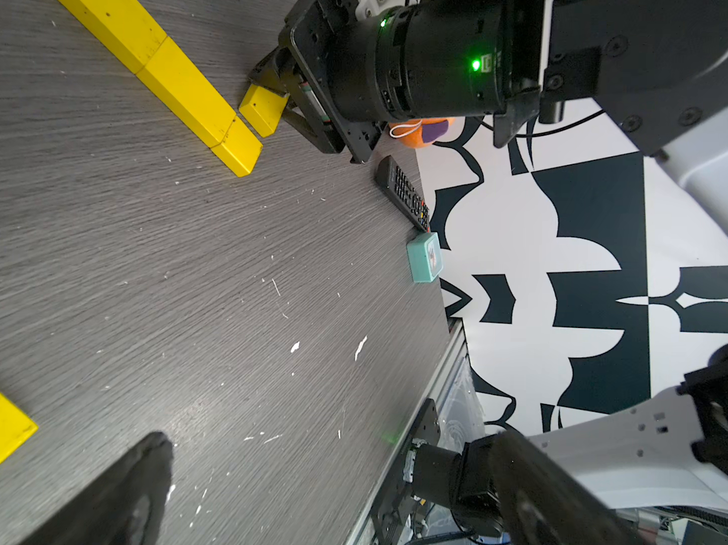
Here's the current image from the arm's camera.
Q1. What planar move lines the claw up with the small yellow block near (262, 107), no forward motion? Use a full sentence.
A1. To aim the arm at the small yellow block near (262, 107), jog it 2.0 in to the left and 2.8 in up.

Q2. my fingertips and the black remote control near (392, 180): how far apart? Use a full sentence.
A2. The gap between the jaw tips and the black remote control near (392, 180) is about 15.5 in.

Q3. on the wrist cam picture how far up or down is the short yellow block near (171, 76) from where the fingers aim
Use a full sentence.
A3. Relative to where the jaws point in the wrist view, the short yellow block near (171, 76) is 3.6 in up.

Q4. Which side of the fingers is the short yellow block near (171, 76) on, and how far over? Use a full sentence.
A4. Measured sideways from the fingers, the position of the short yellow block near (171, 76) is 3.9 in to the left.

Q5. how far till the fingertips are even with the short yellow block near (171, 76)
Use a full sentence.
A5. In the gripper's forward direction, the gap from the tips to the short yellow block near (171, 76) measures 7.1 in.

